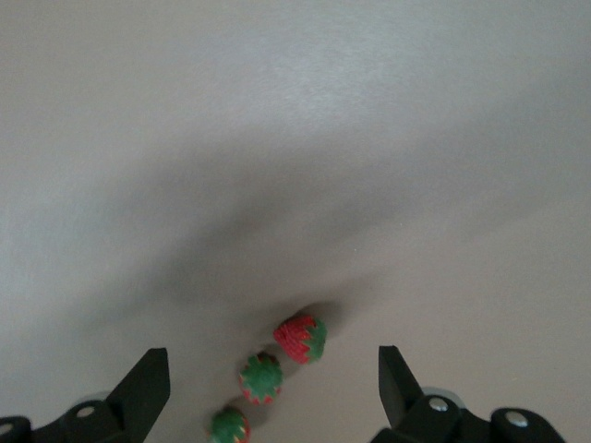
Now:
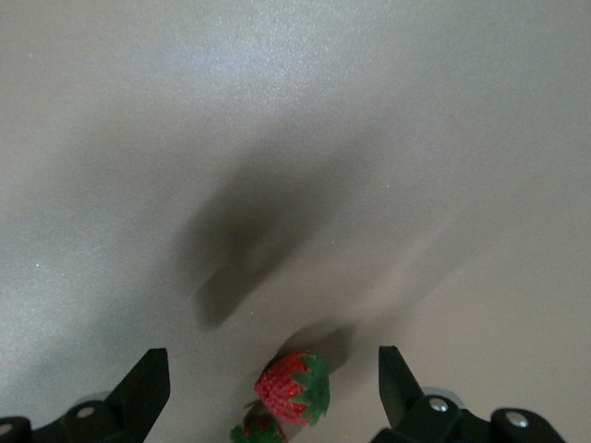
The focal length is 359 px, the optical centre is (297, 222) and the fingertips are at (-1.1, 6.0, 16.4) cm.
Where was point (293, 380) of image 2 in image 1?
[305, 330]
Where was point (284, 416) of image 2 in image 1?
[293, 352]
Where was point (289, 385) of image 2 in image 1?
[302, 332]
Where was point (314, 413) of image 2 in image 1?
[313, 355]
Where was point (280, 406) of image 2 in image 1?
[292, 344]
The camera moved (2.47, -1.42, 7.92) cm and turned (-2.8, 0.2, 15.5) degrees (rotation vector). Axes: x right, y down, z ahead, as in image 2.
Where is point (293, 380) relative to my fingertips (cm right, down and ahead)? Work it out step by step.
Same point in image 1: (305, 330)
Lens distortion: small
Corrected for the turn = (305, 330) rotated by (2.8, -0.2, -15.5) degrees = (330, 306)
Parallax in y = 306 - 380 = -74 px
Pixels from centre = 306 - 222 = 84 px
Depth = (focal length · move down - pixels from centre · move ahead) / parallax = (359 · (-1.42) - 84 · 7.92) / (-74) = (-509.78 - 665.28) / (-74) = -1175.06 / (-74) = 15.9 cm
Right of the camera = (x - centre x) · depth / focal length = (293 - 297) · 15.9 / 359 = -0.2 cm
Down from the camera = (y - centre y) · depth / focal length = (380 - 222) · 15.9 / 359 = 7.0 cm
Offset = (right, down, depth) - fingertips = (-0.2, 7.0, 15.9) - (-1.1, 6.0, 16.4) = (0.9, 1.0, -0.5) cm
Would closing now pinch that exact spot? maybe
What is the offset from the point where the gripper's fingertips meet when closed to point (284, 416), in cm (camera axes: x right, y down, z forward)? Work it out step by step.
Same point in image 1: (293, 352)
Lens distortion: small
Corrected for the turn = (293, 352) rotated by (2.8, -0.2, -15.5) degrees = (324, 329)
Parallax in y = 329 - 416 = -87 px
Pixels from centre = 329 - 222 = 107 px
Depth = (focal length · move down - pixels from centre · move ahead) / parallax = (359 · (-1.42) - 107 · 7.92) / (-87) = (-509.78 - 847.44) / (-87) = -1357.22 / (-87) = 15.6 cm
Right of the camera = (x - centre x) · depth / focal length = (284 - 297) · 15.6 / 359 = -0.6 cm
Down from the camera = (y - centre y) · depth / focal length = (416 - 222) · 15.6 / 359 = 8.4 cm
Offset = (right, down, depth) - fingertips = (-0.6, 8.4, 15.6) - (-1.1, 6.0, 16.4) = (0.5, 2.4, -0.8) cm
Would closing now pinch that exact spot? no
